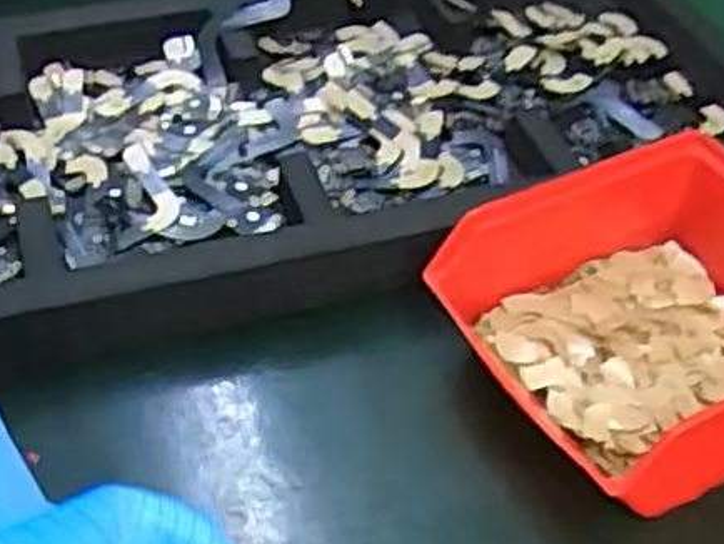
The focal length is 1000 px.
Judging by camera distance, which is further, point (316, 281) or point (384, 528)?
point (316, 281)

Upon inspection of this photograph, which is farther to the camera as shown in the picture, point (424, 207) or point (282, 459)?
point (424, 207)

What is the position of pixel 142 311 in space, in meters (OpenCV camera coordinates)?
(-0.087, 0.016, 0.397)

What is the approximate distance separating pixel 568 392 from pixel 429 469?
61 millimetres

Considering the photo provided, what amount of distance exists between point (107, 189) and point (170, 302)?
0.09 metres

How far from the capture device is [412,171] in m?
0.47

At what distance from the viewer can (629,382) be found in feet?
1.26

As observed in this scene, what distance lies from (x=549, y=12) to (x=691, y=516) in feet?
1.00

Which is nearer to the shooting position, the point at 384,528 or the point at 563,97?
the point at 384,528

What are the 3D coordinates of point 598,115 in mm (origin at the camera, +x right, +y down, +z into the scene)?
(115, -75, 506)

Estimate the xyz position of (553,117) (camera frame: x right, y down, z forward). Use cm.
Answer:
(9.2, -7.4, 50.1)

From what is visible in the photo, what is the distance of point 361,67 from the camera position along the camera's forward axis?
1.725 ft

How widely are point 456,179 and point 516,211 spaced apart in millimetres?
88

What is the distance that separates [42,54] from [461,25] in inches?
8.63

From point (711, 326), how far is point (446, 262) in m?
0.11

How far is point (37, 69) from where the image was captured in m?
0.53

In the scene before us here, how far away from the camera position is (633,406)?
1.241 ft

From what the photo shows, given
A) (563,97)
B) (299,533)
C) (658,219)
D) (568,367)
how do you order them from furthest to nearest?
(563,97), (658,219), (568,367), (299,533)

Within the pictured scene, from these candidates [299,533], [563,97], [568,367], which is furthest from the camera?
[563,97]

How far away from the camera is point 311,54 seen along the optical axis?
0.55 metres

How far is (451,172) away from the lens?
47.3 centimetres

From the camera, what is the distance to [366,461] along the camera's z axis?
0.38 meters

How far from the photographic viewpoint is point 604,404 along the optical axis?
0.38 m
